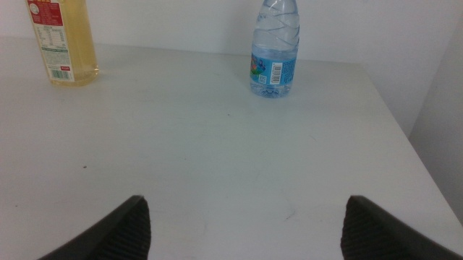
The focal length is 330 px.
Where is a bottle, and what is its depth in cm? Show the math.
Location: (275, 40)
Opposite edges: (252, 47), (297, 50)
Span in the image = sqrt((297 - 252)^2 + (50 - 47)^2) = 45 px
True span: about 6.3 cm
Depth = focal length * true span / span in the image = 330 * 6.3 / 45 = 46.2 cm
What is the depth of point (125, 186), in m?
0.313
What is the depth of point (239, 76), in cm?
54.5
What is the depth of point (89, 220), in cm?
27.7
